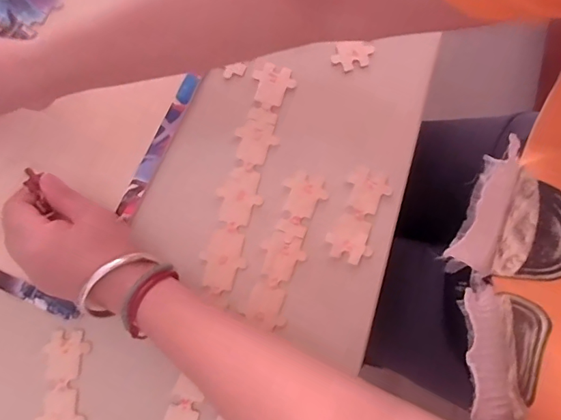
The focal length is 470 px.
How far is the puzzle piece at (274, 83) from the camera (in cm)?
41.6
